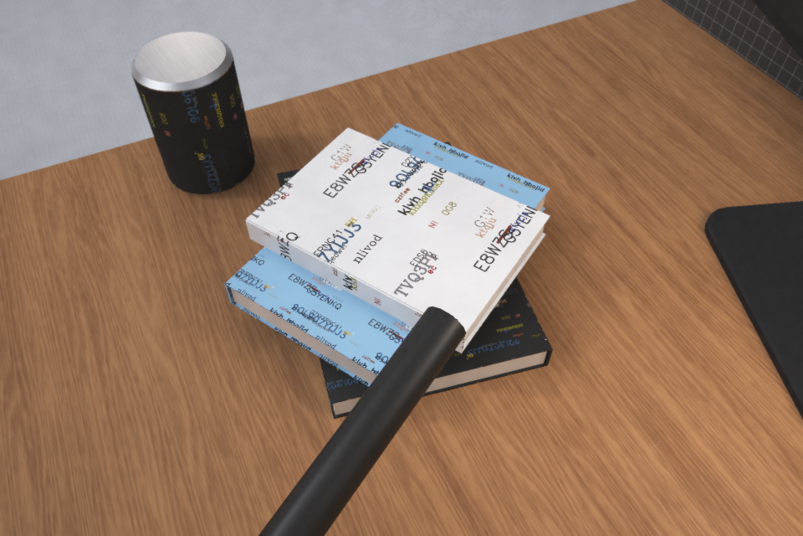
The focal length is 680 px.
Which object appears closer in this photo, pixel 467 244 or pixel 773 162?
pixel 467 244

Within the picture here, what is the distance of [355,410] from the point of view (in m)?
0.29

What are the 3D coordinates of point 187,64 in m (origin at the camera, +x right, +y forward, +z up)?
(-0.156, 0.496, 0.148)

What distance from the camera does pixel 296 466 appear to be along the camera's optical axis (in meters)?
0.42

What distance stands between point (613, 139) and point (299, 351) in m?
0.34

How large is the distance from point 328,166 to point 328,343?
143mm

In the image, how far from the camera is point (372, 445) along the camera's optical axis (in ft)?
0.94

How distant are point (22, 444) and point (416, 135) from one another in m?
0.35

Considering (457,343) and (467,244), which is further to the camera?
(467,244)

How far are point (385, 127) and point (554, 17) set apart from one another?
166.4 centimetres

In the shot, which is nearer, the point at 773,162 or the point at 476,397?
the point at 476,397

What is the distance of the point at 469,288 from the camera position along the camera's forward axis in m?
0.42

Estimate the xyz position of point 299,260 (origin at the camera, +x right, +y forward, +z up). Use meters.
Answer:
(-0.068, 0.457, 0.005)

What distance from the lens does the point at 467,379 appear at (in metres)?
0.45

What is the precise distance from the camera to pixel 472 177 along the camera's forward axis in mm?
518

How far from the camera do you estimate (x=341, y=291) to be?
448mm

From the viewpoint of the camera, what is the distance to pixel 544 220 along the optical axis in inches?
18.18

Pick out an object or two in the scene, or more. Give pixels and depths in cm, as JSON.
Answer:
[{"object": "can", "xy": [195, 111], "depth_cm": 49.8}]
